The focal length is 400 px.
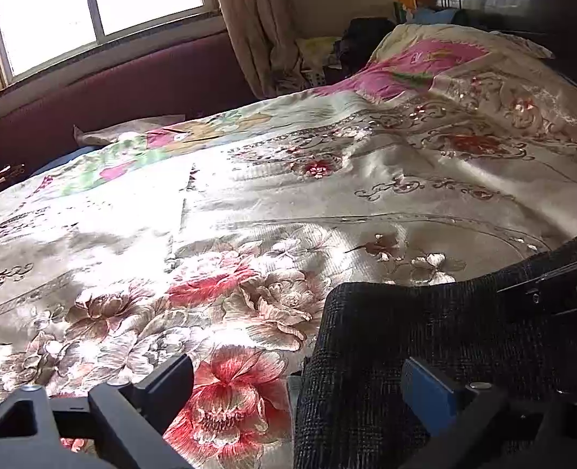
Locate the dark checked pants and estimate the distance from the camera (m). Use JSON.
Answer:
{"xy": [481, 368], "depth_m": 0.195}

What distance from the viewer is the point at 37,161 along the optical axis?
1.879 metres

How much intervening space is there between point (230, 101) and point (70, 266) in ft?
5.817

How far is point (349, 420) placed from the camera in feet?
0.565

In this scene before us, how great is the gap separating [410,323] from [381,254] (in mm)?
162

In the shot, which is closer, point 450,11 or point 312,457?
point 312,457

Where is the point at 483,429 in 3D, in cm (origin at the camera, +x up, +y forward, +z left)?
(-4.1, 7.1, -4.2)

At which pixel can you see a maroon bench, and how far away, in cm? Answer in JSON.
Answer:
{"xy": [120, 93], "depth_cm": 193.6}

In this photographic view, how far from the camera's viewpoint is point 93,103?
6.265 ft

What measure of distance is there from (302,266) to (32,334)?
0.301 meters

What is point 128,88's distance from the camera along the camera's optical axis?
194.3 centimetres

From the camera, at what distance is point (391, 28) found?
159.5 centimetres

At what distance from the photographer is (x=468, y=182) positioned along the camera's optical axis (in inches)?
20.04

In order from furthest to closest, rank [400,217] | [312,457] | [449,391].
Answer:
[400,217]
[312,457]
[449,391]

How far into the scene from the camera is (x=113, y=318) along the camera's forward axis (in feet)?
1.213

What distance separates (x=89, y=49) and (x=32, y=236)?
1.854m

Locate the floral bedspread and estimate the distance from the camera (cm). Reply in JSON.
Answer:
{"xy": [238, 228], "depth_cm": 48.1}

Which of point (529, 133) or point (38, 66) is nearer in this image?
point (529, 133)

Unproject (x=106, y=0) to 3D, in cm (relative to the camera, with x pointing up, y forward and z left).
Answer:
(142.5, 193.2, 108.1)

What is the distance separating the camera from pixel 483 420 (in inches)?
2.97
